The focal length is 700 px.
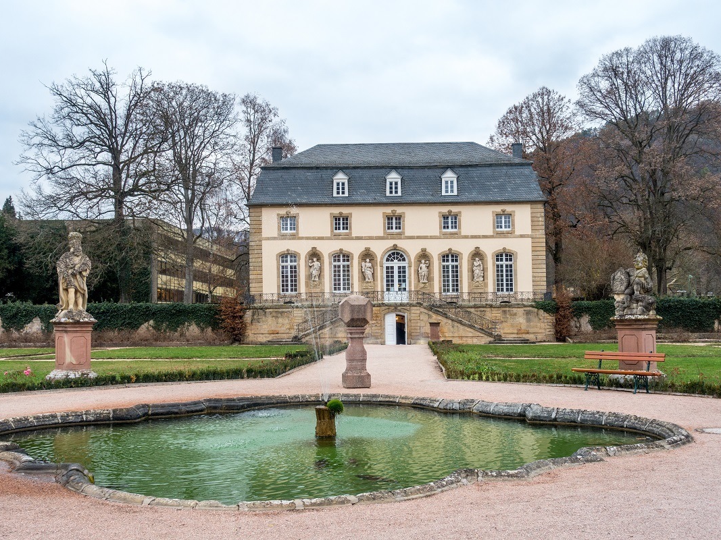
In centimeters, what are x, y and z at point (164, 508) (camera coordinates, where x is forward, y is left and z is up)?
(646, 182, -222)

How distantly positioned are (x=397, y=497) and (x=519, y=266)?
118ft

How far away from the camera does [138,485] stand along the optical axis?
7.75 m

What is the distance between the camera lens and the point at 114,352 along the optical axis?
100 ft

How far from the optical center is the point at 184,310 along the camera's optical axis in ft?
126

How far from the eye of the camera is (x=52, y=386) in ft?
54.0

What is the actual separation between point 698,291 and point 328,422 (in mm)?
56753

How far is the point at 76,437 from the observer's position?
10851 millimetres

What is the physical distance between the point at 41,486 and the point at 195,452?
8.32 feet

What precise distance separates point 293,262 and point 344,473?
1330 inches

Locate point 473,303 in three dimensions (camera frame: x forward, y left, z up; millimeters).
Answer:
(39227, -6308, -1872)

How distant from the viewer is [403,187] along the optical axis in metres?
42.2

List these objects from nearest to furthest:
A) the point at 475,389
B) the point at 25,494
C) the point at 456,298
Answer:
1. the point at 25,494
2. the point at 475,389
3. the point at 456,298

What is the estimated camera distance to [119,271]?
40261 mm

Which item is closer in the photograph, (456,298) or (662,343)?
(662,343)

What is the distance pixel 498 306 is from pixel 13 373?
26.7 m

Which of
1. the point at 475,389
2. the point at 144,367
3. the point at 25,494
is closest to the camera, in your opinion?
the point at 25,494

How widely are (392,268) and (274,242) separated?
23.7 ft

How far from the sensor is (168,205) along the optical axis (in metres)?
36.5

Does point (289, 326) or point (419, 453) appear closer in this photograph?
point (419, 453)

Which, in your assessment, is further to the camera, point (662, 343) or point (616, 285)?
point (662, 343)

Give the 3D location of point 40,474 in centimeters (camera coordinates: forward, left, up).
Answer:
(774, 357, -229)

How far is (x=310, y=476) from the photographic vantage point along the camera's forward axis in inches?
319
